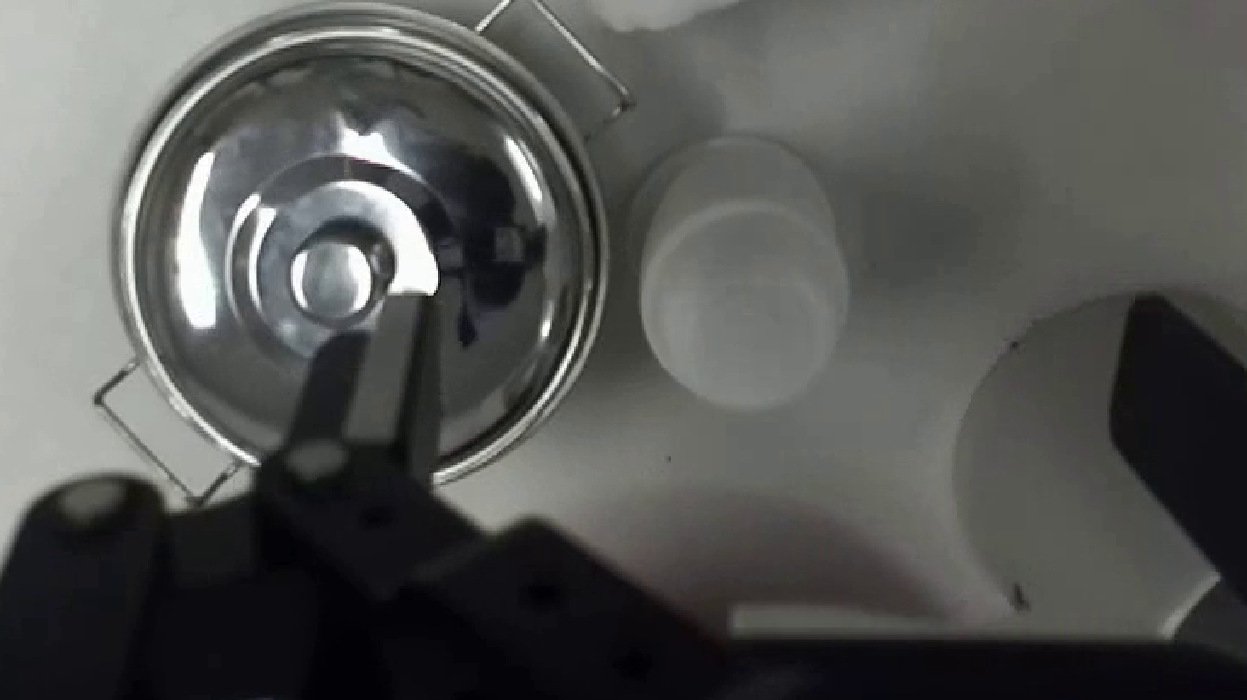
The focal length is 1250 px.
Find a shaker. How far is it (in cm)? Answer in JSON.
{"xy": [745, 293], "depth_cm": 21.1}
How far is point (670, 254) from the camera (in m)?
0.221
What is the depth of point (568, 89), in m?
0.274
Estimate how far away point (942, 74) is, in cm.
26.8
